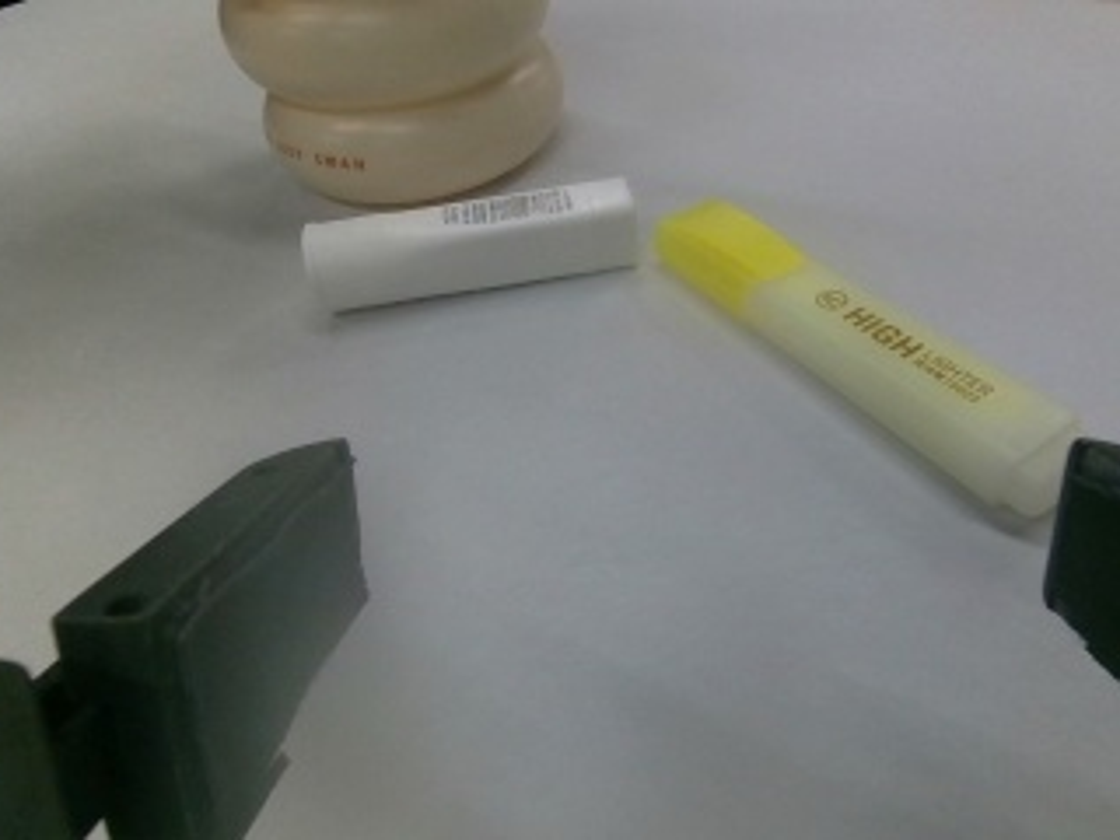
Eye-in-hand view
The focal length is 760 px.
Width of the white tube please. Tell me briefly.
I'd put it at 24 millimetres.
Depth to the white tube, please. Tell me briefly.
Maybe 199 millimetres.
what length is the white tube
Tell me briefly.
Around 87 millimetres long.
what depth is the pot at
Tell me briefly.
220 millimetres, roughly.
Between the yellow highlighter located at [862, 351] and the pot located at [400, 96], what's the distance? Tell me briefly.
It comes to 152 millimetres.
